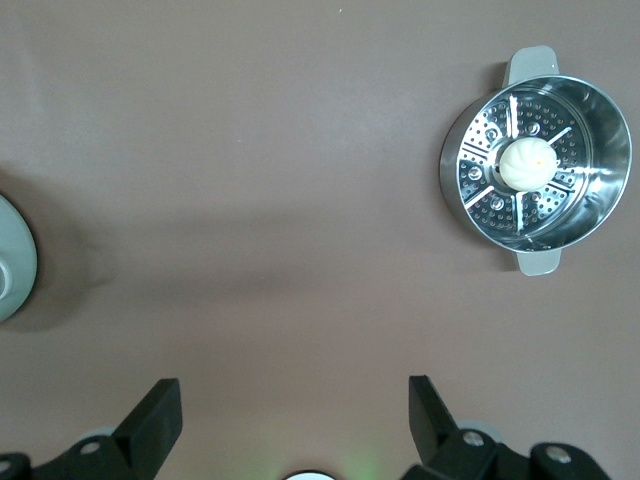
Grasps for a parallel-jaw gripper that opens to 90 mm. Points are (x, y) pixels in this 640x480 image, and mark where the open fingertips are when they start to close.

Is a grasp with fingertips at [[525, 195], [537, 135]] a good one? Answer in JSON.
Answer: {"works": true}

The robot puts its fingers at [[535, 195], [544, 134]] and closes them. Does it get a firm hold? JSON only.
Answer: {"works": true}

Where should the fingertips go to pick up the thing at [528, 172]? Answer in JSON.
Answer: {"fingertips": [[520, 195], [527, 133]]}

